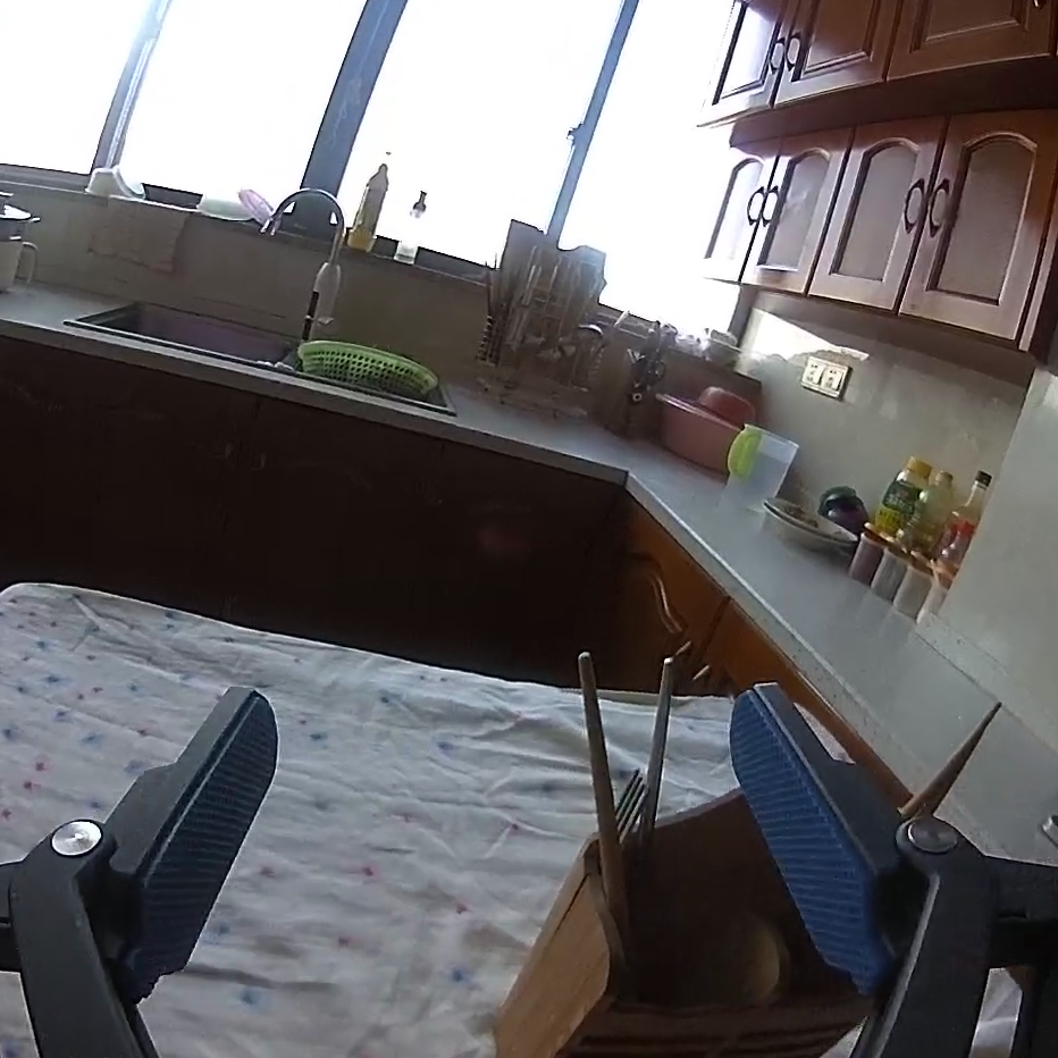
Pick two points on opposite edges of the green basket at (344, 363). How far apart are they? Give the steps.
Physical span ≈ 28.8 cm
Edge pixels: (296, 353), (437, 381)
Span in the image = √((437 - 296)² + (381 - 353)²) = 144 px
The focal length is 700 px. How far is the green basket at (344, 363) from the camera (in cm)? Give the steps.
Depth = focal length × physical span / span in the image = 700 × 28.8 / 144 = 140.0 cm
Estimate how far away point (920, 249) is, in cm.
100.5
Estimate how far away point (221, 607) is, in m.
1.300
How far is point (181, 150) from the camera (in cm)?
160.4
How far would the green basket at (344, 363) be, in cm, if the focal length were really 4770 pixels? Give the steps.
Depth = focal length × physical span / span in the image = 4770 × 28.8 / 144 = 954.0 cm
